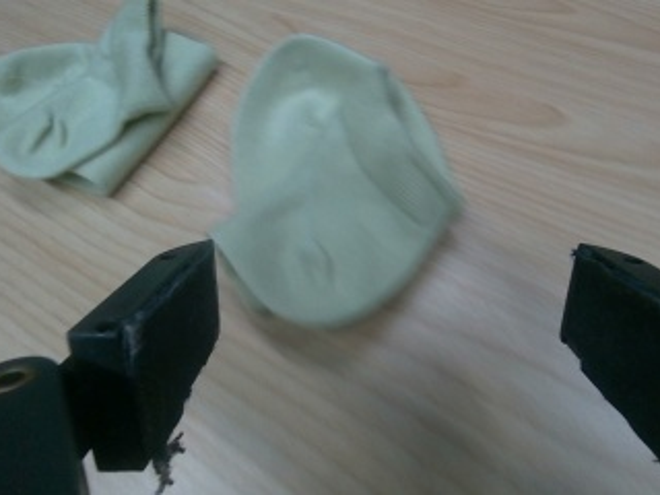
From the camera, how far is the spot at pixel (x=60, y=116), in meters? The depth is 0.19 m.
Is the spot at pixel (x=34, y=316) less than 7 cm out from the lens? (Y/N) N
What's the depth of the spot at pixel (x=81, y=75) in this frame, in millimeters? Maybe 197 mm.
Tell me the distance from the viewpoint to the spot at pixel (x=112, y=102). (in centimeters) I'd say 18 cm.
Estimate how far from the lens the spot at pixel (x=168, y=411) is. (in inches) Close to 3 in.
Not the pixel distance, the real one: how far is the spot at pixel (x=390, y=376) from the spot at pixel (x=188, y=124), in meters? The distance is about 0.13 m.
